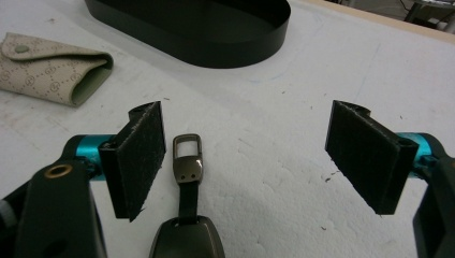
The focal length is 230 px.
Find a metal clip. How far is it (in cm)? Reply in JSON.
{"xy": [188, 170], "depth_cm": 15.2}
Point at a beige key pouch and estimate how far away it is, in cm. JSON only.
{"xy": [53, 71], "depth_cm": 19.6}
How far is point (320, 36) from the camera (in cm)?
28.1
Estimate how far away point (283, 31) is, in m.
0.245
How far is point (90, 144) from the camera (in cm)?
8.0
